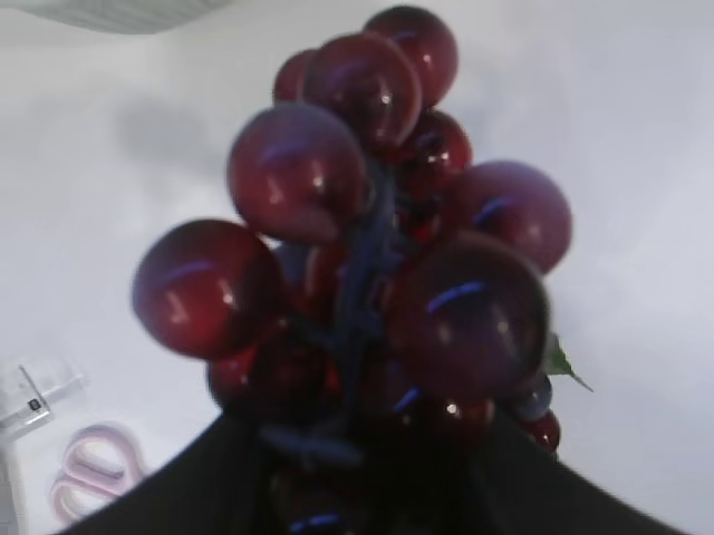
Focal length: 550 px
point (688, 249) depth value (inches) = 9.8
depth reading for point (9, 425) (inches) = 10.8
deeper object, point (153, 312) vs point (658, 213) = point (658, 213)
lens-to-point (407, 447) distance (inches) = 3.0
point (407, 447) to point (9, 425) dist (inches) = 10.8
